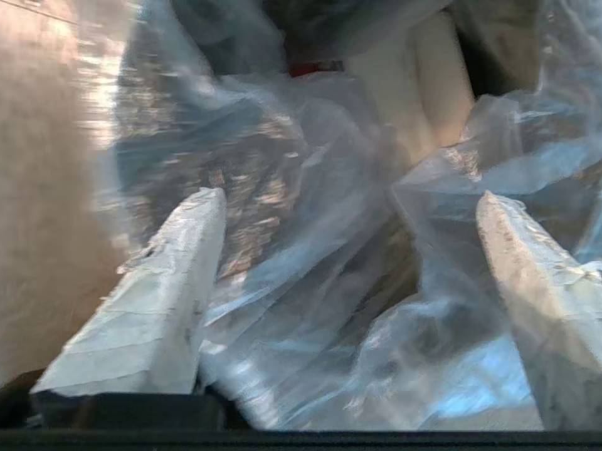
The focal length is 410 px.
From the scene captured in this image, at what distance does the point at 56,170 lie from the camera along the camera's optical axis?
0.523 metres

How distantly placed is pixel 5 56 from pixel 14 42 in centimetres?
2.0

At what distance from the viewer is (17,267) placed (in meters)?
0.587

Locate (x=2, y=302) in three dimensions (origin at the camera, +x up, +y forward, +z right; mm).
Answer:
(-114, 614, -442)

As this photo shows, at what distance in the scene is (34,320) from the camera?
61.6 centimetres

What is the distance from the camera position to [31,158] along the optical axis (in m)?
0.524

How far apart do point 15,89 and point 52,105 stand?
4.9 cm

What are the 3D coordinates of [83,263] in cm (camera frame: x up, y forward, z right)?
(-5.2, 56.5, -29.7)

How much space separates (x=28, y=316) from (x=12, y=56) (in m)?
0.364

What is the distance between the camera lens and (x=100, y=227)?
21.27 inches

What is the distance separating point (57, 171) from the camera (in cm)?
52.4

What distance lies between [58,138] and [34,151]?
1.65 inches

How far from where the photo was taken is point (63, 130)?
503 mm

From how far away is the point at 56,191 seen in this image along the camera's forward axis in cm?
53.4

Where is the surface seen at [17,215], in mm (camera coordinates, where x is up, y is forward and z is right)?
(13, 557, -381)

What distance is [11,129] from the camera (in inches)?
20.29
